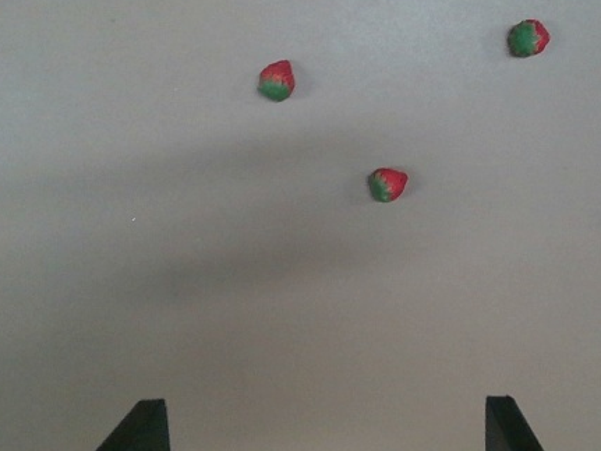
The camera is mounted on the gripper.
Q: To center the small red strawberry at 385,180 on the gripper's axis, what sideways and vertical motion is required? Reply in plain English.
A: 3.5cm to the right and 4.7cm up, roughly.
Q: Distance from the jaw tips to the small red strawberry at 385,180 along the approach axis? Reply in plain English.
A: Estimated 35.2cm.
